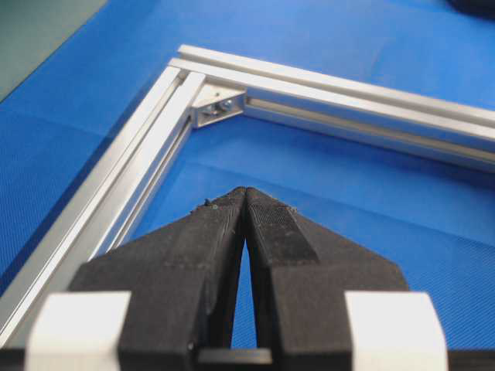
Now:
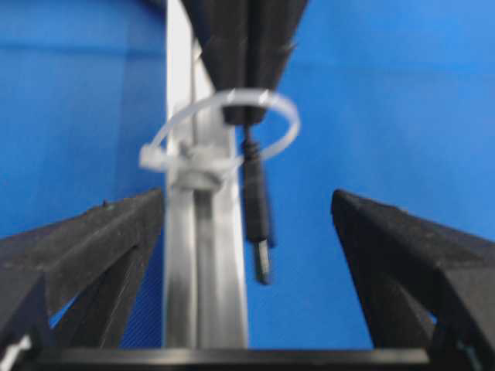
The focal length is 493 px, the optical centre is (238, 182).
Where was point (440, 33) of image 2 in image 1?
out of view
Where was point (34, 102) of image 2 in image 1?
[430, 287]
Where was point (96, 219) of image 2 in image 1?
on the gripper
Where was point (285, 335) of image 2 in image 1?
out of view
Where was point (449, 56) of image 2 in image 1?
out of view
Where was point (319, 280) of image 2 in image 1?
out of view
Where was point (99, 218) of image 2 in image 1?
on the gripper
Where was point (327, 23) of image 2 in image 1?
out of view
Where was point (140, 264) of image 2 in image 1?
on the gripper
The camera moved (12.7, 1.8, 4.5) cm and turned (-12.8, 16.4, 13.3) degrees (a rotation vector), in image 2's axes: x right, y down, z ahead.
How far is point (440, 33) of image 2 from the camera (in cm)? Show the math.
In image 1: out of view, so can't triangulate
Depth ≈ 31.5 cm
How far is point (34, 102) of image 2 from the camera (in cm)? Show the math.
In image 1: (430, 287)
Lens distortion: small
With the camera's turn undone = (430, 287) rotated by (12.8, -16.4, -13.3) degrees = (284, 145)
Shift in x = 284 - 34 = 250 px
Pixels from centre = 284 - 238 = 46 px
Depth = (focal length × move right - pixels from centre × move ahead) / shift = (493 × 12.7 - 46 × 4.5) / 250 = (6261.1 - 207) / 250 = 6054.1 / 250 = 24.2 cm
